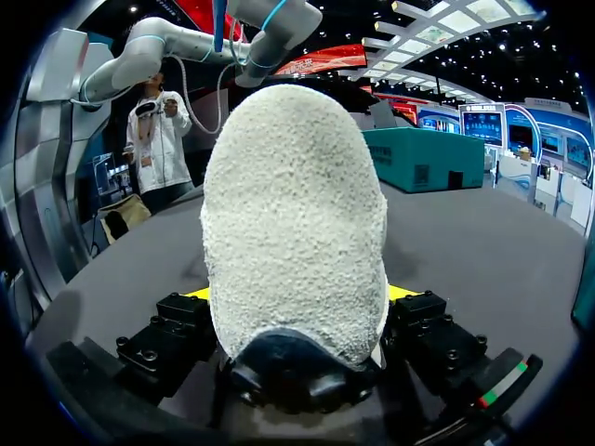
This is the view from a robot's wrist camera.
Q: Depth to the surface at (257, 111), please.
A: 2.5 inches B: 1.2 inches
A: A
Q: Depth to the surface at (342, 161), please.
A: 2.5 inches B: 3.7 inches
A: A
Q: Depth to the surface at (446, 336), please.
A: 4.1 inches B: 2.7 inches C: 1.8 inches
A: C
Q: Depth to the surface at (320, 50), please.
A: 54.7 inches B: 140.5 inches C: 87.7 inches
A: B
